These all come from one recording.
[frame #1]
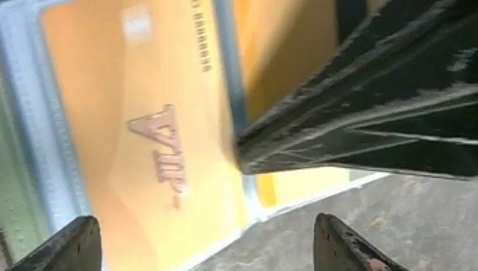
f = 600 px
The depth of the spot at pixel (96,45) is 155 mm.
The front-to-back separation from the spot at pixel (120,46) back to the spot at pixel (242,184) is 39 mm.
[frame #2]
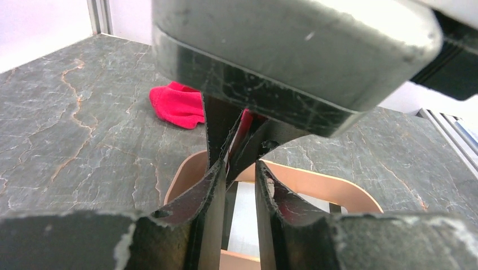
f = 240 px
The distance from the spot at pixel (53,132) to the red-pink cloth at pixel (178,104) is 141 mm.
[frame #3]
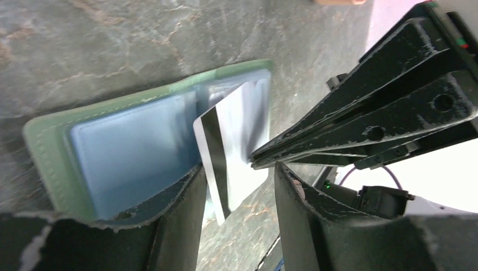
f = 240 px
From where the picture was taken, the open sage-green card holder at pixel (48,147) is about 90 mm away.
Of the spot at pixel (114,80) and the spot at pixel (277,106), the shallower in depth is the spot at pixel (114,80).
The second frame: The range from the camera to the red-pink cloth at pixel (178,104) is 319 mm.
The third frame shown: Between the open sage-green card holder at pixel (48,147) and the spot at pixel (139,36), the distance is 59 mm.
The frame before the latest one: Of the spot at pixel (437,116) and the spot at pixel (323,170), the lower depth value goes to the spot at pixel (323,170).
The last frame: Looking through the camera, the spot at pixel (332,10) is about 313 mm away.
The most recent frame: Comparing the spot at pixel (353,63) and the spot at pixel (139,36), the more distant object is the spot at pixel (353,63).
